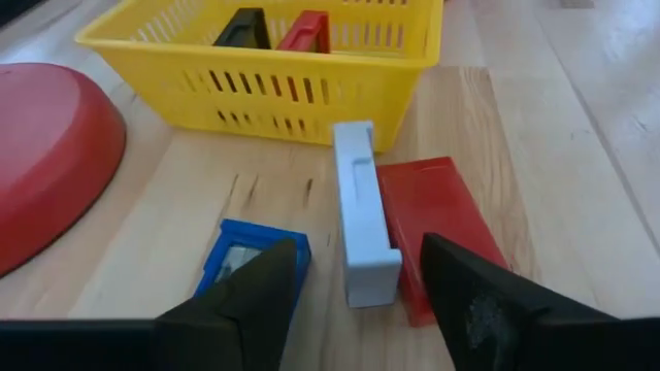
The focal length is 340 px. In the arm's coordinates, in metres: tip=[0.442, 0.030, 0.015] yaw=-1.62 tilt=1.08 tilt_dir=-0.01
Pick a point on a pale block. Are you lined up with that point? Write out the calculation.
Pale block: pixel (363, 210)
Where the gripper would land, going straight down: (363, 247)
Gap right in the image ≈ 0.001 m
Gap up in the image ≈ 0.006 m
Image right, in the arm's axes = (cos(yaw), sin(yaw)) = (cos(-1.62), sin(-1.62)) = (-0.049, -0.999)
Image up, in the arm's axes = (-sin(yaw), cos(yaw)) = (0.999, -0.049)
Move = gap right × image right + gap up × image up = 0.001 × (-0.049, -0.999) + 0.006 × (0.999, -0.049) = (0.006, -0.001) m
Goal = tip + move = (0.442, 0.030) + (0.006, -0.001) = (0.448, 0.029) m
Distance to move = √(0.006² + (-0.001)²) = 0.006 m
Lined up (within 0.02 m)? 0.006 < 0.02, so yes
